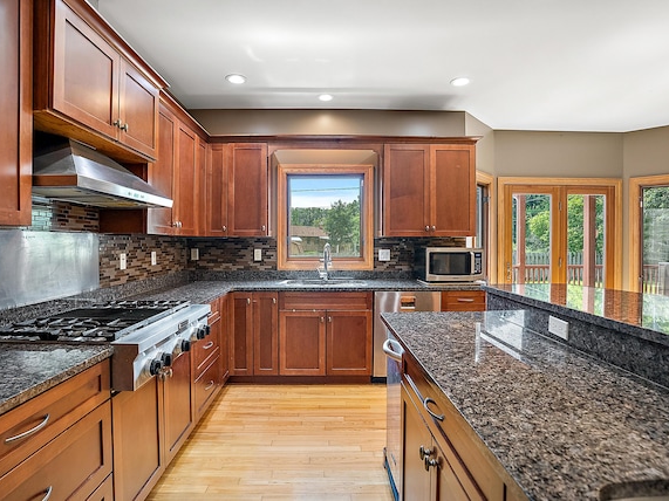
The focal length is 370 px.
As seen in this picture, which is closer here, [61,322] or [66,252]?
[61,322]

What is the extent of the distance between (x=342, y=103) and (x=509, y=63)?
144 cm

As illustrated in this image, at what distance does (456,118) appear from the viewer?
149 inches

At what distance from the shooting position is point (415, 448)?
1.38 metres

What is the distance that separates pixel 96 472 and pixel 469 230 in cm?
326

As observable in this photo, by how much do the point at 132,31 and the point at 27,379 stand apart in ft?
7.33

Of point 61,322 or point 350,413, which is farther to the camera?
point 350,413

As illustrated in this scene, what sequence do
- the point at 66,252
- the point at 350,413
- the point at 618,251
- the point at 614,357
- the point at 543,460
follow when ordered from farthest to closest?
the point at 618,251 > the point at 350,413 > the point at 66,252 > the point at 614,357 > the point at 543,460

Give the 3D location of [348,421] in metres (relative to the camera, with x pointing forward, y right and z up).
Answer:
(2.61, 0.10, -1.20)

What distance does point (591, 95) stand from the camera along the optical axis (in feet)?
11.4

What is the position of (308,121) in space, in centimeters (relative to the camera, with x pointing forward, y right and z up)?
(371, -26, 129)

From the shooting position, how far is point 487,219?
4.25m

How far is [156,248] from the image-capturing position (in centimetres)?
311

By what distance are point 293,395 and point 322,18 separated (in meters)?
2.71

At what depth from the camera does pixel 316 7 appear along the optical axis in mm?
2129

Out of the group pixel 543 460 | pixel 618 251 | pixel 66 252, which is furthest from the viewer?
pixel 618 251

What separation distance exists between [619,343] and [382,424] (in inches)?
70.9

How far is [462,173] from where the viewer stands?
3.55m

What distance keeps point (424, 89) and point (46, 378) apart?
328cm

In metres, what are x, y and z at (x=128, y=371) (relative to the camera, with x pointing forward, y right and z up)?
(1.42, -0.80, -0.47)

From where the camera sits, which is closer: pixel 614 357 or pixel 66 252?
pixel 614 357

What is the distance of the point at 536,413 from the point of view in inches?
32.4

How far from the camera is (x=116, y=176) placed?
5.91 feet
